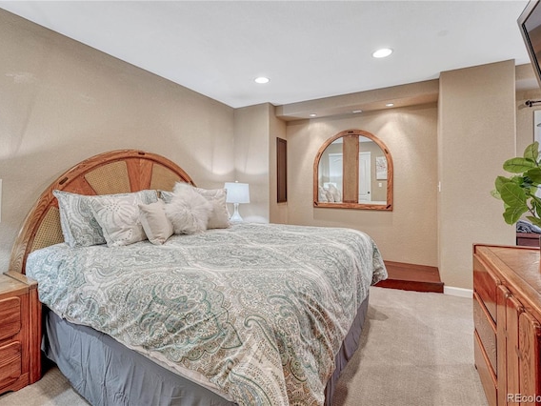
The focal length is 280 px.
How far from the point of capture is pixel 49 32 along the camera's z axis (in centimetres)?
231

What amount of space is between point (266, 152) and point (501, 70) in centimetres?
290

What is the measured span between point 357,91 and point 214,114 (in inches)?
81.2

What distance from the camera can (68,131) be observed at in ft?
7.97

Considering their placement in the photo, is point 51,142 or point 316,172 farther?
point 316,172

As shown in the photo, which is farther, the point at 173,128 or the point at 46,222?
the point at 173,128

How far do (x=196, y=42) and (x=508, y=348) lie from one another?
2.95m

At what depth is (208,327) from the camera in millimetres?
1096

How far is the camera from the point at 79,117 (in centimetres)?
251

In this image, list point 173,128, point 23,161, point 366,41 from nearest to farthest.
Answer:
point 23,161 < point 366,41 < point 173,128

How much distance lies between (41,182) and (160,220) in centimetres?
101

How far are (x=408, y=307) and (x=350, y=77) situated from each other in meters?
2.67

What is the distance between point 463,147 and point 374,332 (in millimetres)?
2253

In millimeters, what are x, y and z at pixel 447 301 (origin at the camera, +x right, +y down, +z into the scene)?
(1910, 1068, 3114)

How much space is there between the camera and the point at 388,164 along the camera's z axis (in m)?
4.26

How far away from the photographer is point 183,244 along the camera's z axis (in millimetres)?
2206

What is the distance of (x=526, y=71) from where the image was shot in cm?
310

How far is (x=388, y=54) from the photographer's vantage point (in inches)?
113

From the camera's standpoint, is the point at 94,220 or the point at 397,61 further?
the point at 397,61

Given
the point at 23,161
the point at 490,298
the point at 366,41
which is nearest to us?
the point at 490,298

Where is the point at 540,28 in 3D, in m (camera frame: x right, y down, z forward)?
(1.39, -0.90, 1.49)

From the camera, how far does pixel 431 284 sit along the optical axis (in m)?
3.34

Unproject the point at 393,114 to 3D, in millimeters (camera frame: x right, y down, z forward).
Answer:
(1806, -1294, 4202)
